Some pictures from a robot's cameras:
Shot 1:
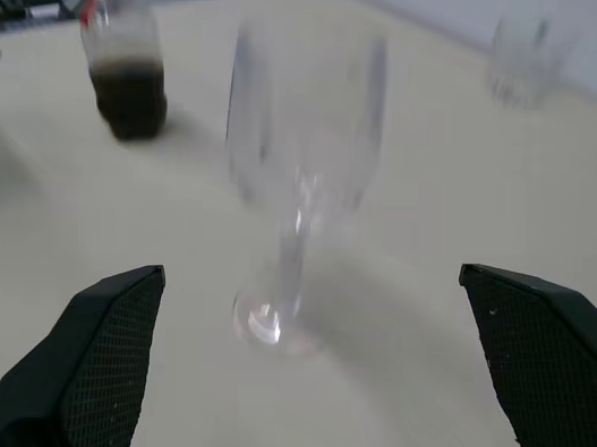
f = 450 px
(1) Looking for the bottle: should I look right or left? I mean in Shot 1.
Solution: Left
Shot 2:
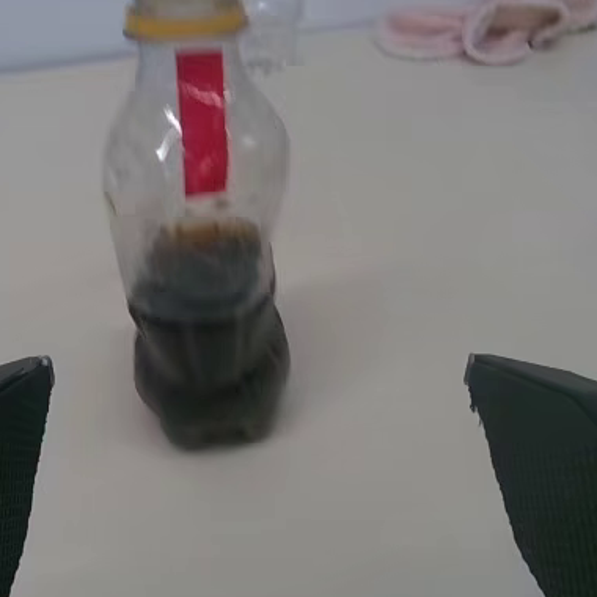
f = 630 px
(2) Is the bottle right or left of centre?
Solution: Left
